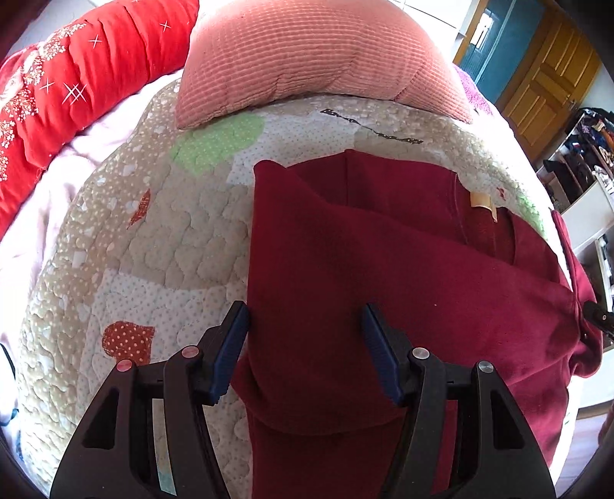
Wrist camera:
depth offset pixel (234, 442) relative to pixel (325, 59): -0.074 m
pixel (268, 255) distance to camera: 0.123 m
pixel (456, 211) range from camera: 0.176 m
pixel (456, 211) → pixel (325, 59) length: 0.186 m
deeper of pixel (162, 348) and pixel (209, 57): pixel (209, 57)
